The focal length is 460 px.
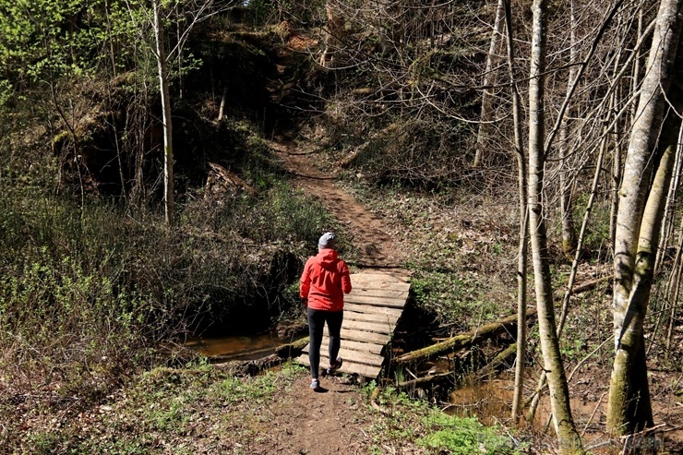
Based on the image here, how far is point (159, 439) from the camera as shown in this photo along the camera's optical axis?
15.7 ft

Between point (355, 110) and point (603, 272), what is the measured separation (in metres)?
12.1

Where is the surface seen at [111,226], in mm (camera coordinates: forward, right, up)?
(9117, -4612, 18)

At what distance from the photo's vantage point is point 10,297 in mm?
7230

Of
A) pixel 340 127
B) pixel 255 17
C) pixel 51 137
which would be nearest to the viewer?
pixel 51 137

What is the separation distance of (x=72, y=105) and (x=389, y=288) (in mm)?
8724

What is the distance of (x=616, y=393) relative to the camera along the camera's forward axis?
477cm

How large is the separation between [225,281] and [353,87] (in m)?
13.5

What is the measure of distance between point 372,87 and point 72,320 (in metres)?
15.6

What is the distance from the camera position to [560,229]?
1109 centimetres

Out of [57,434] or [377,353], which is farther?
[377,353]

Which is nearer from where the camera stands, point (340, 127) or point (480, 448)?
point (480, 448)

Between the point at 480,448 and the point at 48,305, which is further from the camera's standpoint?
the point at 48,305

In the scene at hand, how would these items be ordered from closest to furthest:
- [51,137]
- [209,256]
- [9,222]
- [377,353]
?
1. [377,353]
2. [9,222]
3. [209,256]
4. [51,137]

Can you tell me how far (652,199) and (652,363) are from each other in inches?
158

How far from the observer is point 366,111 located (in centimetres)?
1872

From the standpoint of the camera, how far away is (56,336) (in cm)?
626

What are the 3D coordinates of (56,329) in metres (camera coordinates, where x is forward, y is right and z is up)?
(6.59, -4.12, -1.48)

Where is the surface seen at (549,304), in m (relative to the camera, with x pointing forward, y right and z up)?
(4.49, 2.05, -0.76)

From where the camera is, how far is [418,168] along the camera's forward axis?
52.0 feet

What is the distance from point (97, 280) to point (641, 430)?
7.64 m

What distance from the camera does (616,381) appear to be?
15.6 feet

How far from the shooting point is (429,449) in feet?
15.2
